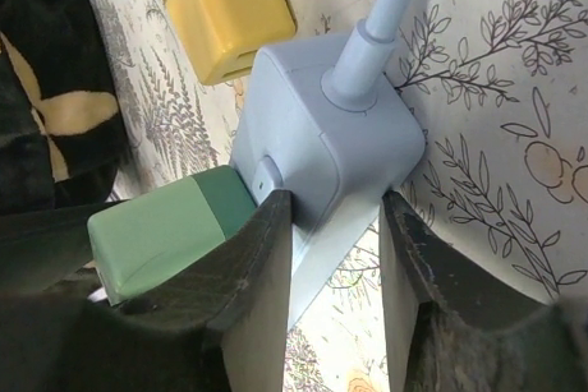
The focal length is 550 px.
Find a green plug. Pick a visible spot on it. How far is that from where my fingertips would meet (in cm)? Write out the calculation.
Where the fingertips would meet: at (338, 200), depth ~ 14.9 cm
Green plug: at (161, 229), depth ~ 15.6 cm
Forward = object depth - fingertip depth = 15.6 - 14.9 = 0.7 cm
Right of the fingertips ~ -5.0 cm
Down from the fingertips ~ 0.9 cm
Distance = sqrt(forward**2 + right**2 + down**2) = sqrt(0.7**2 + (-5.0)**2 + 0.9**2) = 5.1 cm
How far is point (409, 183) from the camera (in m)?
0.148
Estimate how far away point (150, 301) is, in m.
0.074
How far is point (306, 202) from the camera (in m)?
0.139
